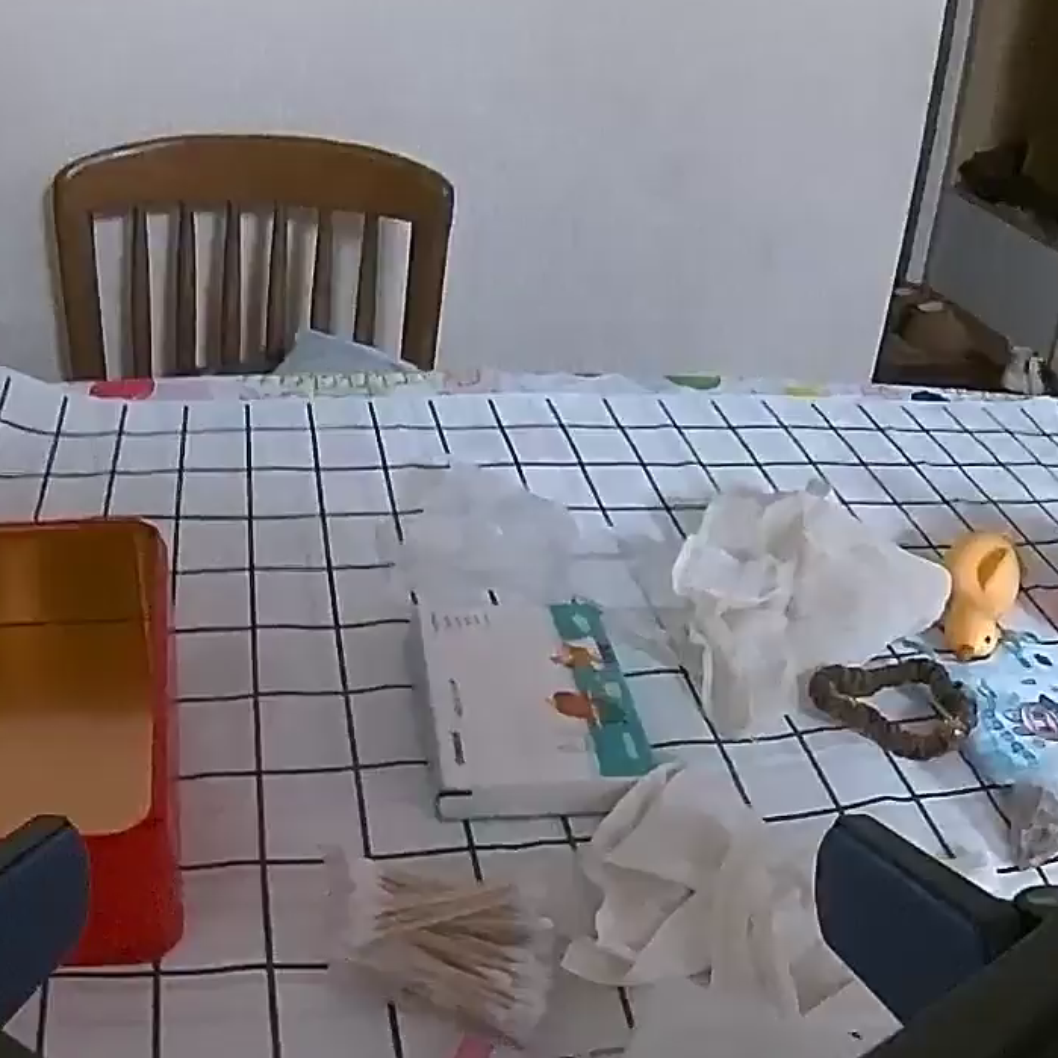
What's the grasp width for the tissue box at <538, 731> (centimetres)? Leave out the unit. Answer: 9
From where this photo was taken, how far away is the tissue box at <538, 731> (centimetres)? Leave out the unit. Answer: 45
